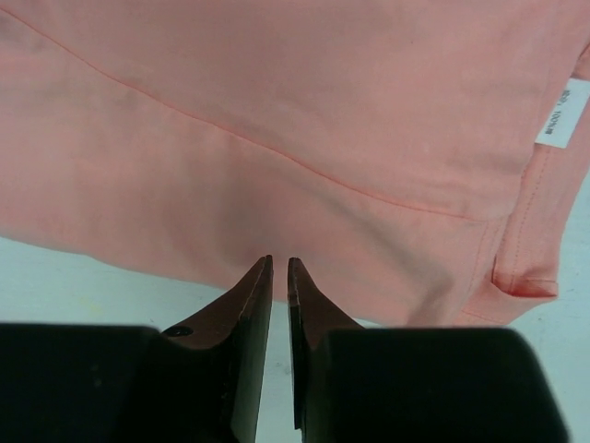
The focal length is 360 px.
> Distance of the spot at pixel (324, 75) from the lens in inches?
approx. 5.4 inches
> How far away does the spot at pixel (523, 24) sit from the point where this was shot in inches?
approx. 5.1 inches
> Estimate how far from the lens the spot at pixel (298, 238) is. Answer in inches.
approx. 6.7 inches
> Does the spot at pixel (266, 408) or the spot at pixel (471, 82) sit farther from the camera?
the spot at pixel (266, 408)
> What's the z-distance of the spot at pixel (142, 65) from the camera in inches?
approx. 5.4 inches
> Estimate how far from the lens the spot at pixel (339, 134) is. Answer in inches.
approx. 5.8 inches
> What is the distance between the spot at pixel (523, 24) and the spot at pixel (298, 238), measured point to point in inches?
approx. 4.8 inches
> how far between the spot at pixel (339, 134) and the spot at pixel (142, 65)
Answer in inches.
approx. 3.2 inches
